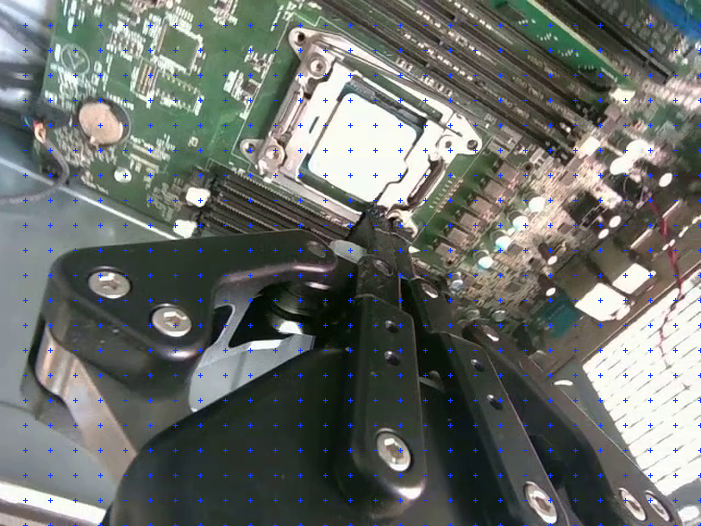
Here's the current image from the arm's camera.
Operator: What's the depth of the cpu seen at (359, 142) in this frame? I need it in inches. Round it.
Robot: 8 inches
